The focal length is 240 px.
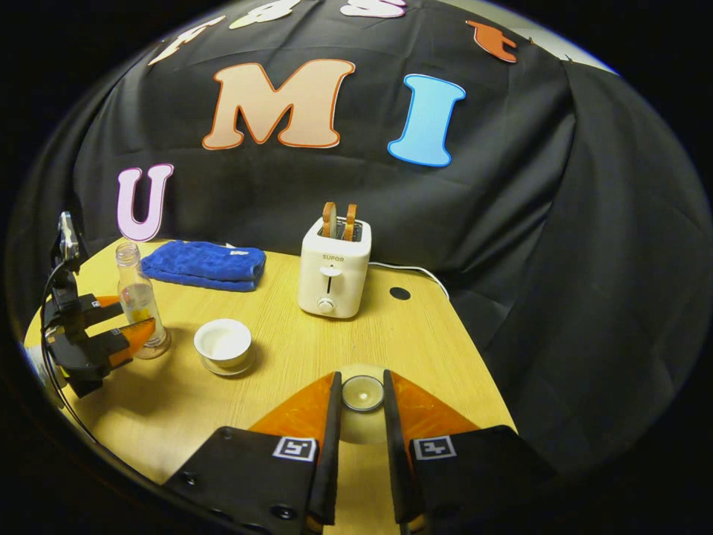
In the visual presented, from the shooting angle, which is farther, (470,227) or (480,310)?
(480,310)

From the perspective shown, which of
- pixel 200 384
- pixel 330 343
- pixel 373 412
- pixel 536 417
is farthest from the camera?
pixel 536 417

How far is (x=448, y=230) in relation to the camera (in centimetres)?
59.3

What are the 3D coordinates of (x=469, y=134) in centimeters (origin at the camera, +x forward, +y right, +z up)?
(46.5, 27.7, 38.5)

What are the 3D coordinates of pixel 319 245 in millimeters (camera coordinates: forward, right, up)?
(397, -62, 42)

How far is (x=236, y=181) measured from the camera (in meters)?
0.566

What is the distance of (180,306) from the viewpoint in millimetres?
393

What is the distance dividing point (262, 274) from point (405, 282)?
0.376 meters

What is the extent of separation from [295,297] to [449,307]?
37.1 cm

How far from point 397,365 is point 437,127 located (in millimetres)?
600

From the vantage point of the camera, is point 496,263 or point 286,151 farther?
point 496,263

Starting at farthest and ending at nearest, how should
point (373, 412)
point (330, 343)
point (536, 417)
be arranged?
point (536, 417) > point (330, 343) > point (373, 412)

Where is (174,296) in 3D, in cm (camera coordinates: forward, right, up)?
(41.3, -40.5, -6.9)

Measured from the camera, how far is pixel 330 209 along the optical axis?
1.518 ft

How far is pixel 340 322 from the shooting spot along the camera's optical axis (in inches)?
17.84

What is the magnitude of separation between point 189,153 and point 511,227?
93.6 centimetres

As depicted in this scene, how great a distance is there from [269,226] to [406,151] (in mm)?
435

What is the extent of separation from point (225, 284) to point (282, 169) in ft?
1.168

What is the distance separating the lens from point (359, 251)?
0.399 metres

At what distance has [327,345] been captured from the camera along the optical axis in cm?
39.0

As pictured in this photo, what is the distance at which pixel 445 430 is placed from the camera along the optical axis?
0.239 ft

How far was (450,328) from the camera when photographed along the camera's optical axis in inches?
18.52

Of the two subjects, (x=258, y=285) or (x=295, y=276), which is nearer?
(x=258, y=285)
